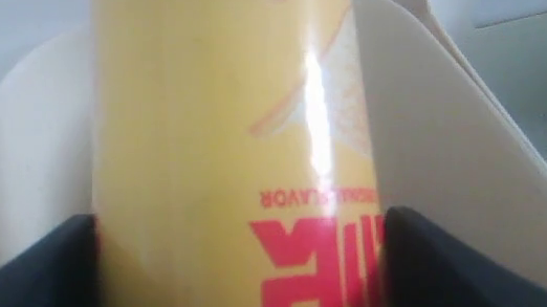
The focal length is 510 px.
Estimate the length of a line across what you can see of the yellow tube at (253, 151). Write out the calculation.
Real size ≈ 5.7 cm
Endpoints: (97, 156), (370, 149)
Size in pixels = √((370 − 97)² + (156 − 149)²) = 273 px
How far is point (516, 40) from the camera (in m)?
0.294
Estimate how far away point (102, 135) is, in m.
0.109
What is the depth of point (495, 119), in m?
0.178
